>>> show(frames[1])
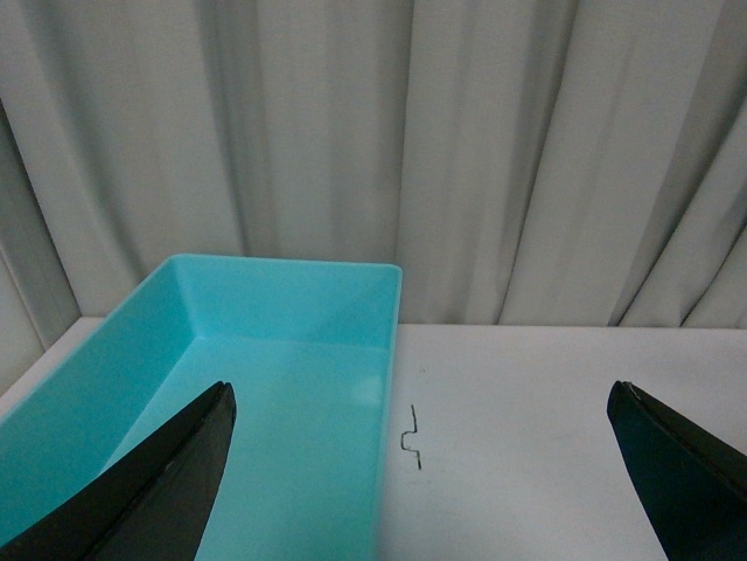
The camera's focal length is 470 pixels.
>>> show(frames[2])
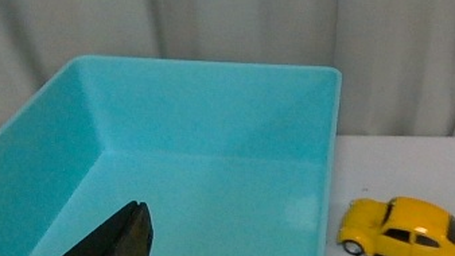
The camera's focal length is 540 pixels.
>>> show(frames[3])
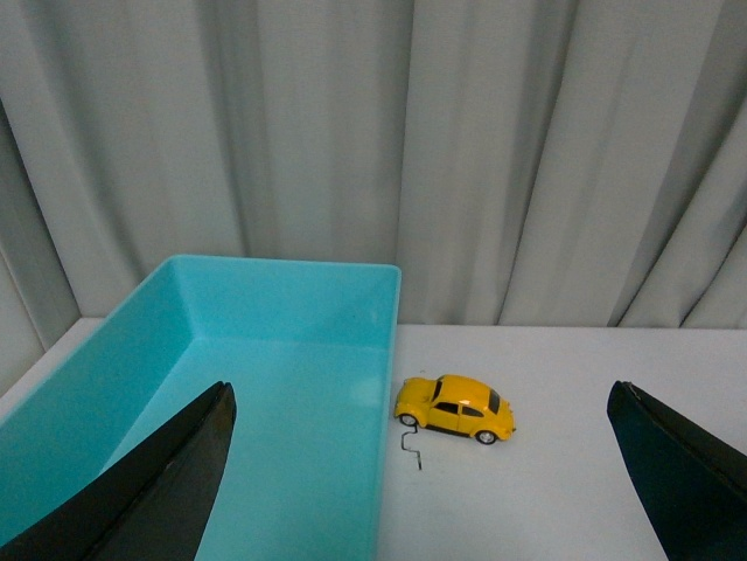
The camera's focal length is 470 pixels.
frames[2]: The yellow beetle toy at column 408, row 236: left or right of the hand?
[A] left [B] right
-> B
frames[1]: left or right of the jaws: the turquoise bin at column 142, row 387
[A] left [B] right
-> A
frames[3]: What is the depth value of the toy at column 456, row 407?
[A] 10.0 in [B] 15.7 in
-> B
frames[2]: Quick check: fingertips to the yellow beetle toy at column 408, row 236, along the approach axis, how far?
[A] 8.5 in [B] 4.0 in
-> A
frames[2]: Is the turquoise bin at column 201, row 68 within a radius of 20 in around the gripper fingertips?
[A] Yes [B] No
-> A
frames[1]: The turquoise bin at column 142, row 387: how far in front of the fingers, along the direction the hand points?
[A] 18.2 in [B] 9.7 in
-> B
